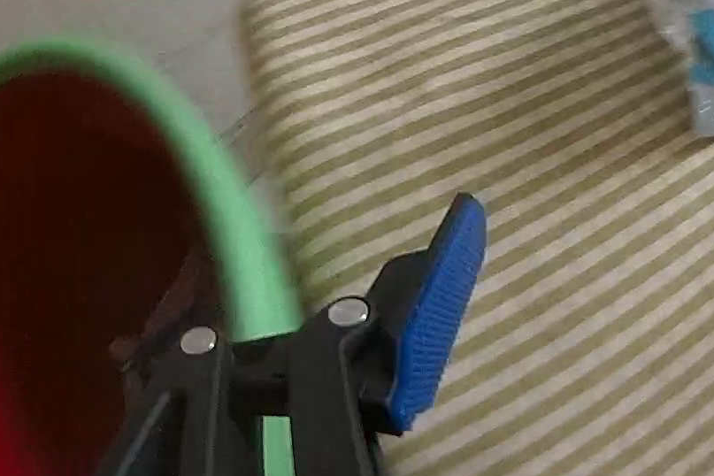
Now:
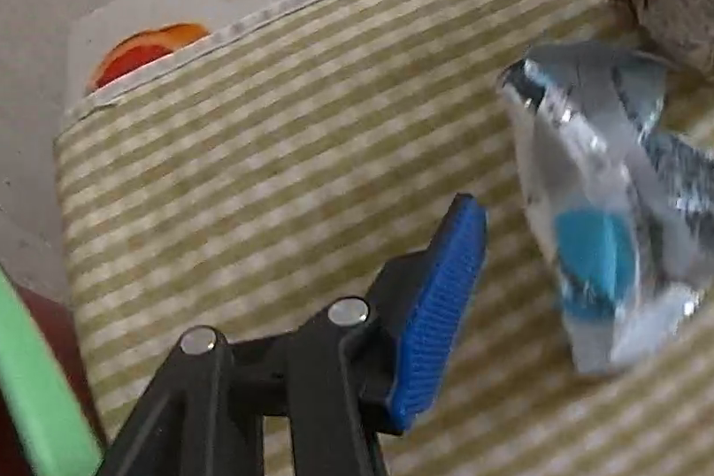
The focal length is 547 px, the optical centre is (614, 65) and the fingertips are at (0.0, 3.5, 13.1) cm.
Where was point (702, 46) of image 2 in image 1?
out of view
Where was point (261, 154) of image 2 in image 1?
[459, 9]
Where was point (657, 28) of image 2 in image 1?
out of view
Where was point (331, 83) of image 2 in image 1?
out of view
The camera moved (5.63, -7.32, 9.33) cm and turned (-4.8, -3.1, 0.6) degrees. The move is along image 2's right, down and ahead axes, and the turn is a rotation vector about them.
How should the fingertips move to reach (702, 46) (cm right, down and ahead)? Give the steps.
Match in image 1: out of view, so can't triangulate
Depth by eye ≈ 15.6 cm
Right of the camera = (x - centre x) * depth / focal length = (702 - 614) * 15.6 / 547 = 2.5 cm
Down from the camera = (y - centre y) * depth / focal length = (46 - 65) * 15.6 / 547 = -0.5 cm
From the fingertips = (right, down, depth) - fingertips = (2.5, -0.5, 15.6) - (0.0, 3.5, 13.1) = (2.5, -4.0, 2.5) cm
Would closing now pinch that exact spot? no
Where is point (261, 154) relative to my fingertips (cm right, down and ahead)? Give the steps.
Match in image 1: (459, 9)
Lens distortion: too large to triangulate
Depth by eye ≈ 14.6 cm
Right of the camera ≈ -11.2 cm
Down from the camera ≈ 2.8 cm
From the fingertips = (right, down, depth) - fingertips = (-11.2, 2.8, 14.6) - (0.0, 3.5, 13.1) = (-11.2, -0.7, 1.5) cm
Would closing now pinch that exact spot? no
